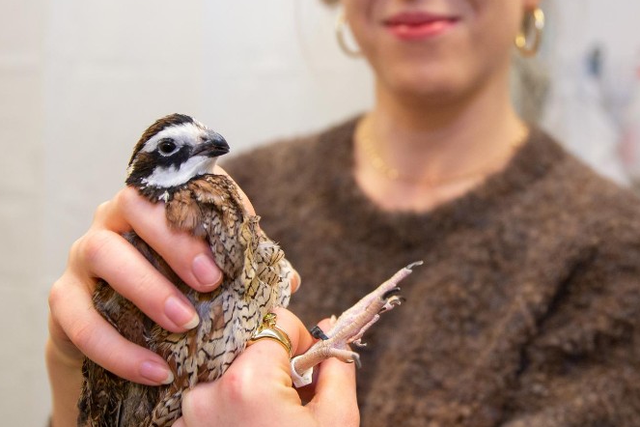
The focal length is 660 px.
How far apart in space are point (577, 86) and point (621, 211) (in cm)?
87

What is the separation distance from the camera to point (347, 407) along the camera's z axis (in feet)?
1.24

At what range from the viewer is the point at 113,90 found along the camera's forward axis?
1.89ft

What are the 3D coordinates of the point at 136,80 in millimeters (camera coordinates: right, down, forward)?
(-147, -110, 577)

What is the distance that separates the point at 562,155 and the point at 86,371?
56 centimetres

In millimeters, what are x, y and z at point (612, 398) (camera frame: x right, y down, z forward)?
(275, 175, 594)

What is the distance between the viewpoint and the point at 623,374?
24.0 inches

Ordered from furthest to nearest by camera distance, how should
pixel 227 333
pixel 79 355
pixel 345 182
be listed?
pixel 345 182
pixel 79 355
pixel 227 333

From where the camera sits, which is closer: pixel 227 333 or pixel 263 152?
pixel 227 333

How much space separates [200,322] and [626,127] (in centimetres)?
135

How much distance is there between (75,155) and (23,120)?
6cm

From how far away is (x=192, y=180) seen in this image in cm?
37

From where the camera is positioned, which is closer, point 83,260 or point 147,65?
point 83,260

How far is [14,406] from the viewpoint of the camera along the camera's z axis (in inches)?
24.9

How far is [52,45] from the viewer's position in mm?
579

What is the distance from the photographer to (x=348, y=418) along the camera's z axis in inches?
14.8

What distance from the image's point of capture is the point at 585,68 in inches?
57.0

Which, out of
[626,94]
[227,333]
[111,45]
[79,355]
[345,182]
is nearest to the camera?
[227,333]

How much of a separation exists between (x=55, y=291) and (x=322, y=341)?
0.52ft

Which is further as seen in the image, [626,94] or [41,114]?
[626,94]

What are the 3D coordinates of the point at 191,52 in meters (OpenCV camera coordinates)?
(-0.11, -0.14, 0.60)

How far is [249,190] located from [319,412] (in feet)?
1.02

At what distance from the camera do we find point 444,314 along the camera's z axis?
64cm
